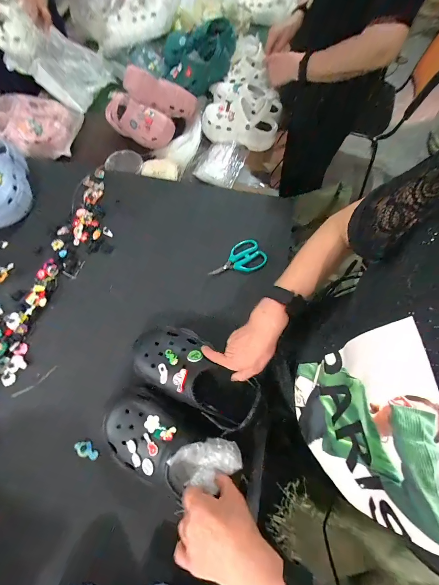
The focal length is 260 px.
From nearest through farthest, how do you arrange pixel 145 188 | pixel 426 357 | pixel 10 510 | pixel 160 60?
pixel 426 357 → pixel 10 510 → pixel 145 188 → pixel 160 60

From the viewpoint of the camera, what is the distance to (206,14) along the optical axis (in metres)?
1.285

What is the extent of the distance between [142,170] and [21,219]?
0.375m

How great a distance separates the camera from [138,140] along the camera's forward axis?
0.961 m

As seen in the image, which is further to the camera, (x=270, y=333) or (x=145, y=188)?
(x=145, y=188)

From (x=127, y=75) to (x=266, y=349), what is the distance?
1090 millimetres

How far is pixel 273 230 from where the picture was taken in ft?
2.809

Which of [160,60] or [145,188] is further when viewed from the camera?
[160,60]

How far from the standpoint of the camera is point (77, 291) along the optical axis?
1.991ft

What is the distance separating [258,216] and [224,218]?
11.5 centimetres

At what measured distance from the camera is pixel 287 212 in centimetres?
82.9

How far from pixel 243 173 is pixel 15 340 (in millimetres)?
837

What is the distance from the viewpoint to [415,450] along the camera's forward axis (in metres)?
0.195

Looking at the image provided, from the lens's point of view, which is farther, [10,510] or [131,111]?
[131,111]

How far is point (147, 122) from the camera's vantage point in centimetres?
90.7

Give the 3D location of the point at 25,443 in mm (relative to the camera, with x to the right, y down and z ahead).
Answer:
(-358, 280, 479)

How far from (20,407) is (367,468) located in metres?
0.592

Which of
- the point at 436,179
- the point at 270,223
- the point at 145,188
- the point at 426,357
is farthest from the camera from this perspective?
the point at 270,223

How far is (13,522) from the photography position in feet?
1.437

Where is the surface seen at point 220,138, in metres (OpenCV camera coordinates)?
(0.003, -0.591, 0.993)

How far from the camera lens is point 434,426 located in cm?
18.8

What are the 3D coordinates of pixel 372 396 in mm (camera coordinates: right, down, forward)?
(135, 92, 228)

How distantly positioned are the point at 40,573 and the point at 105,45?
1.693 metres
